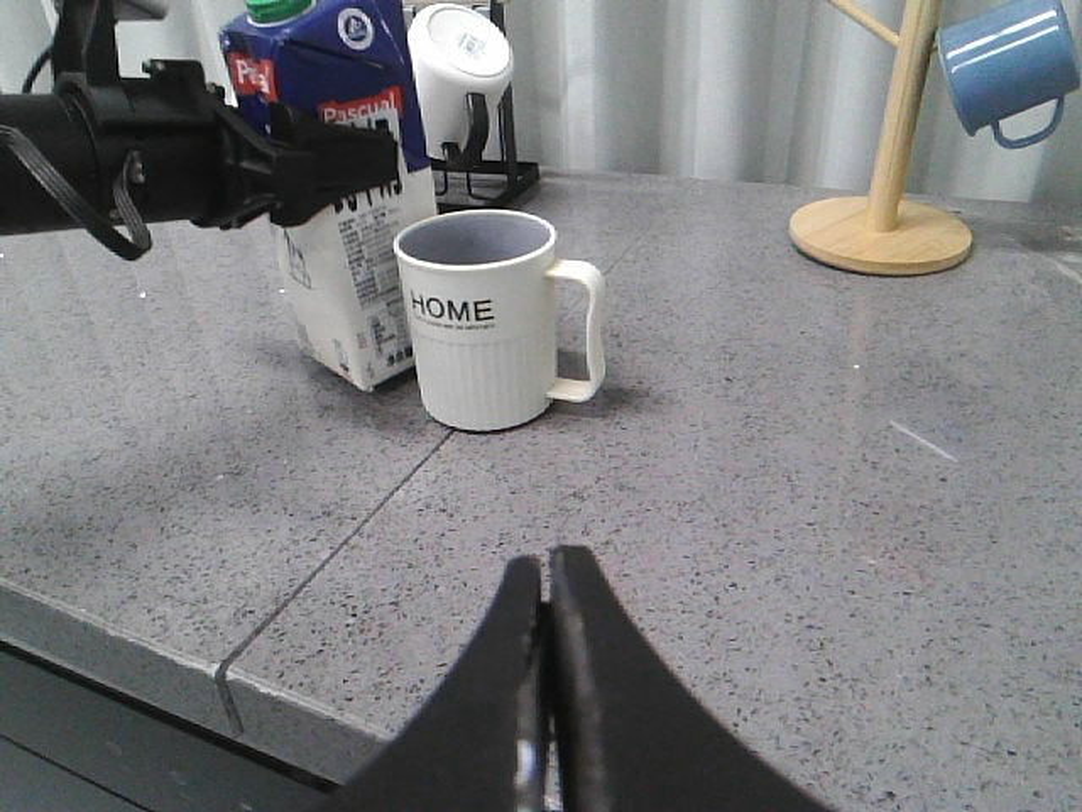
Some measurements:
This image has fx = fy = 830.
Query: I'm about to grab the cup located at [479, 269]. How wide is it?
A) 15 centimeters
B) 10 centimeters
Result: B
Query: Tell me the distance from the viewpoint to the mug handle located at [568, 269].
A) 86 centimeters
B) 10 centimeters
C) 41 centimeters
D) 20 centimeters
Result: C
